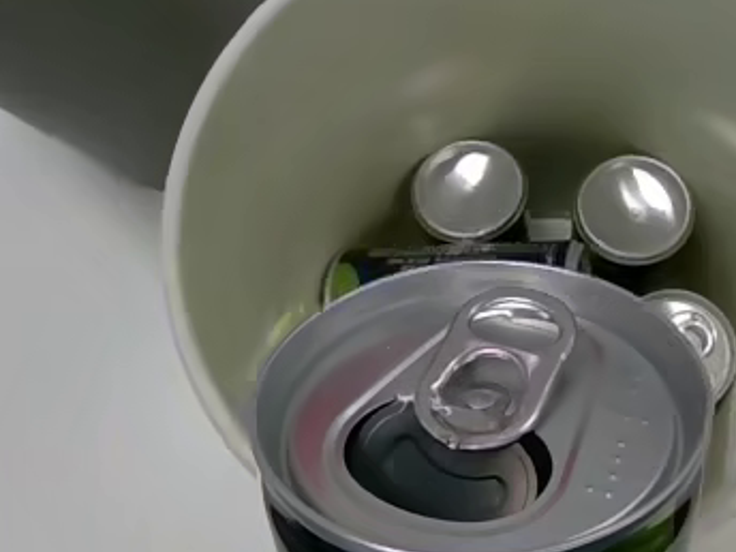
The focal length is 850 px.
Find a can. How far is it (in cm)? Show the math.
Location: (458, 191)
Opposite edges: (411, 190), (525, 190)
Apparent size = 525 − 411 = 114 px
Real size ≈ 5.0 cm
Distance from the camera = focal length × real size / apparent size = 850 × 5.0 / 114 = 37.3 cm
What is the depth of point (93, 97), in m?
0.386
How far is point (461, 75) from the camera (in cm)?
34.5
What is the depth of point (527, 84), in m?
0.357
